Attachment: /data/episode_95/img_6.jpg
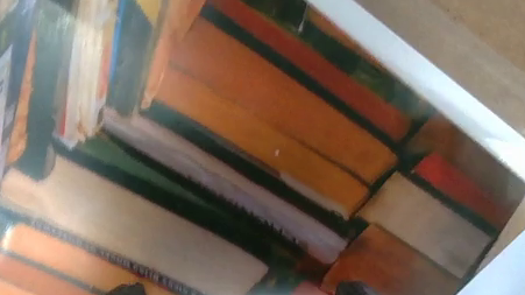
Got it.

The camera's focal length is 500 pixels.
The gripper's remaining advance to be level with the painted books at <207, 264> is 0.9 cm.
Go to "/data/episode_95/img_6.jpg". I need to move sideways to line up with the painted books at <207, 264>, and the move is 1.1 cm left.
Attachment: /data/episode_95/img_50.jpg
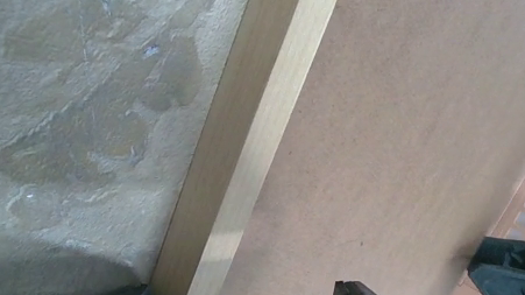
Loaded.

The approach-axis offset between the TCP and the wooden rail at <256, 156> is 2.3 cm.
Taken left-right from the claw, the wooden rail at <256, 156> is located 0.5 cm right.
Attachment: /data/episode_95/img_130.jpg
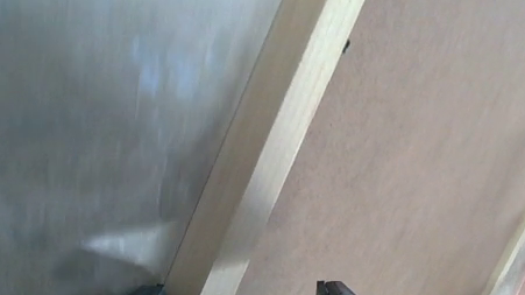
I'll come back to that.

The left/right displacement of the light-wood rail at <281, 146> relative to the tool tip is 1.1 cm right.
